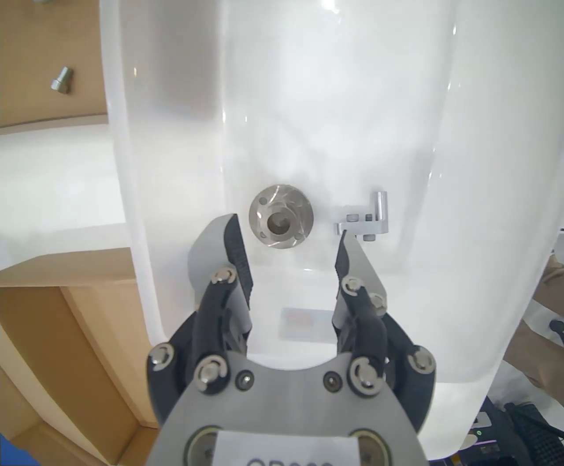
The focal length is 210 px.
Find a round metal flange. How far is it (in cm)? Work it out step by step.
Position in the image: (280, 214)
Opposite edges: (249, 216), (313, 216)
Size in pixels = 313 - 249 = 64 px
Actual size ≈ 5.3 cm
Depth = focal length × actual size / size in pixels = 210 × 5.3 / 64 = 17.4 cm
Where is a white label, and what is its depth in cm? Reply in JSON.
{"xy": [235, 449], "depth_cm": 4.8}
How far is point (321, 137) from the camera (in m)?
0.164
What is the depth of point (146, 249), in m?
0.106
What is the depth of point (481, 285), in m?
0.197
